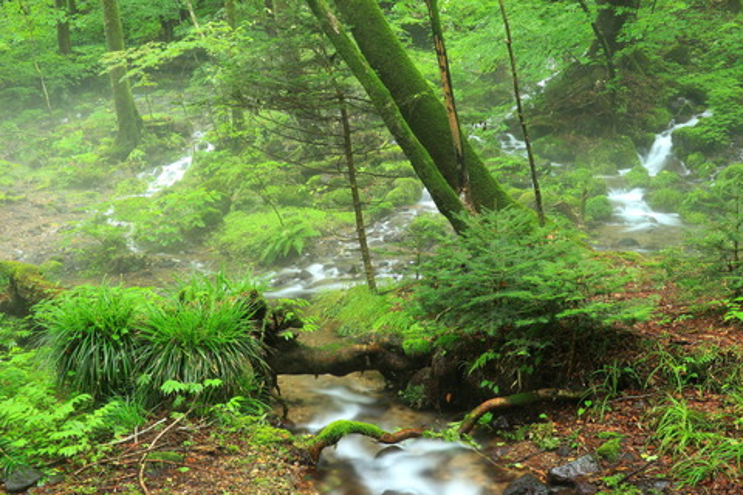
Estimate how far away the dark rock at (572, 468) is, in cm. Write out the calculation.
Edges: (547, 482), (598, 462)
Physical span ≈ 40.8 cm
Span in pixels = √((598 − 547)² + (482 − 462)²) = 55 px
Focal length ≈ 520 px
Distance = focal length × physical span ÷ span in pixels = 520 × 40.8 ÷ 55 = 385.7 cm
